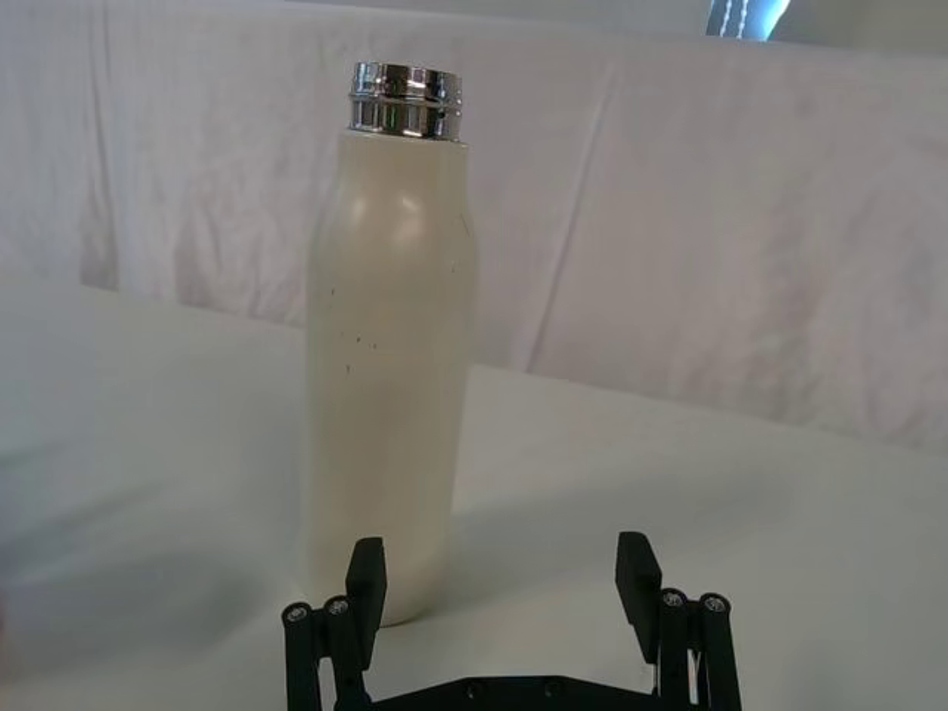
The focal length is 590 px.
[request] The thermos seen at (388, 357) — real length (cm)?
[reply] 21.9 centimeters
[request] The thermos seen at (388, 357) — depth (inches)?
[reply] 8.2 inches
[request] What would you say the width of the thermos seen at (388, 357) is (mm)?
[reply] 62 millimeters
